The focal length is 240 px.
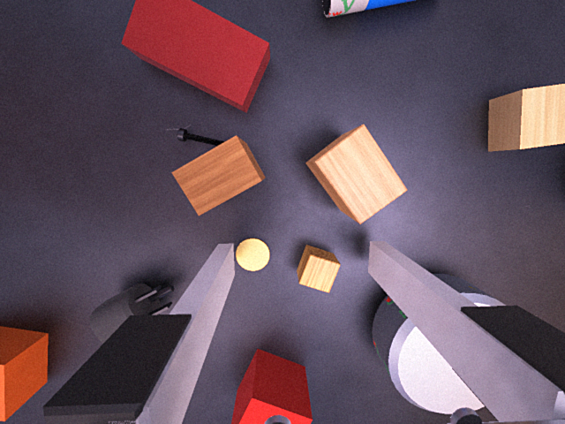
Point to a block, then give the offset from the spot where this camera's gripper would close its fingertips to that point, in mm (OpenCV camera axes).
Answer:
[318, 268], offset (10, 6, -5)

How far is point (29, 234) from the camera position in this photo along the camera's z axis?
163 millimetres

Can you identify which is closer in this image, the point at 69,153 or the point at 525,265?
the point at 69,153

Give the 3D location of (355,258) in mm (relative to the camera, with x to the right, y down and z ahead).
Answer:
(51, 33, 170)

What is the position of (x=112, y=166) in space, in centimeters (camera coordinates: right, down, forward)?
(-10.9, -2.9, 15.6)

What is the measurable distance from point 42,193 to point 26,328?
3.99 inches

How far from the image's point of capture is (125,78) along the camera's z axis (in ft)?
0.48

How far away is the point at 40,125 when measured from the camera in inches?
5.91

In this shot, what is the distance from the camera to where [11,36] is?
141mm

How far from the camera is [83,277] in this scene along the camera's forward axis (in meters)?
0.17

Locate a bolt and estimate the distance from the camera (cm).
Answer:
(196, 138), 14.8 cm

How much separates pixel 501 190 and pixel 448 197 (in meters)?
0.04

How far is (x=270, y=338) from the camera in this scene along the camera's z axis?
0.18 meters

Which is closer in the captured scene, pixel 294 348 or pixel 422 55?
pixel 422 55

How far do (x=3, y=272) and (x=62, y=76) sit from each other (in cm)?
13.9

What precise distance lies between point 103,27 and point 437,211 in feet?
0.78

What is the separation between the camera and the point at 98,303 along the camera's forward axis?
173mm

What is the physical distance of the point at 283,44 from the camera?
0.14m

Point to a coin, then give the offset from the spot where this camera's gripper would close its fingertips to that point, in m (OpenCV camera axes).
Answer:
[252,253], offset (-0.033, 0.000, 0.011)

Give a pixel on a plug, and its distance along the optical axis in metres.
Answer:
(127, 306), 0.144 metres

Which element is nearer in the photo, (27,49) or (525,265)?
(27,49)
